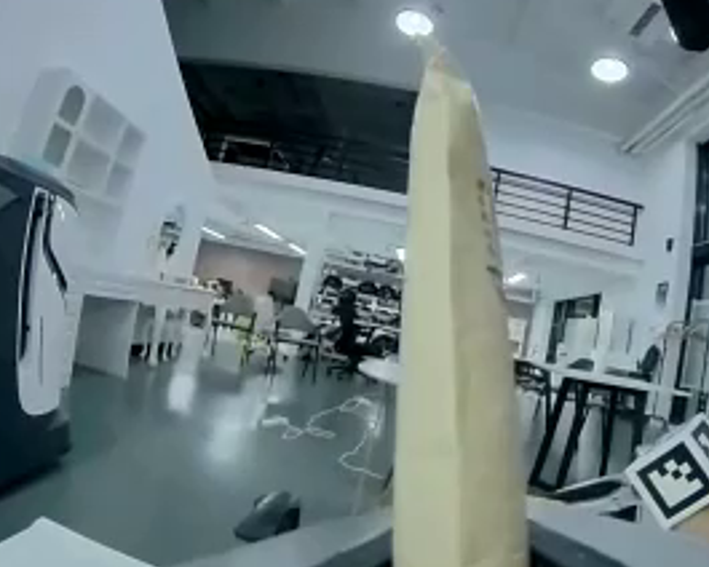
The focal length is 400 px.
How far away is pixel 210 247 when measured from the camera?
10677mm

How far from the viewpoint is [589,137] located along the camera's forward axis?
629.7 centimetres

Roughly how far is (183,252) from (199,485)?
3.46 metres

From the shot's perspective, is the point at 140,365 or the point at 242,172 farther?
the point at 242,172

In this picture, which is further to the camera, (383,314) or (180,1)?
(180,1)

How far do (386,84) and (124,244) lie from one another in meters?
5.22

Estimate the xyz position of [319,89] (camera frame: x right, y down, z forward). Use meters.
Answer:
(-0.783, -3.782, 7.660)

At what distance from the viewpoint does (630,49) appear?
16.149ft

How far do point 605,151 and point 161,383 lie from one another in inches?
295.50

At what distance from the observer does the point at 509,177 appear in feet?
21.30

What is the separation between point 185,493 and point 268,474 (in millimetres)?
456

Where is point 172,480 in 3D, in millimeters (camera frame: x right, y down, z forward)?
(-826, 841, 1666)

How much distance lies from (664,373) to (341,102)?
759.8 cm

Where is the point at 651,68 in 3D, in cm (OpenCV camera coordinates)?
(453.2, -357.6, 488.0)

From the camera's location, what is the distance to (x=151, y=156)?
11.964 feet

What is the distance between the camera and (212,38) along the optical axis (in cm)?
717.5

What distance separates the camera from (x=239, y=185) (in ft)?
22.55

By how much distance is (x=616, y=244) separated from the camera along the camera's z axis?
590.1cm

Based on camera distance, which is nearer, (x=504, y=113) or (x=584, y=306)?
(x=504, y=113)

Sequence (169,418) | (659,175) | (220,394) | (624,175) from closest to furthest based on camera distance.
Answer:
(169,418) < (220,394) < (659,175) < (624,175)

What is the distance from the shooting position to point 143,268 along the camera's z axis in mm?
3844

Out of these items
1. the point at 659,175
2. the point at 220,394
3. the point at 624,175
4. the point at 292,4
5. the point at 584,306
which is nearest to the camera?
the point at 220,394

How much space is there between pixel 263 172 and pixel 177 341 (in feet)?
11.06
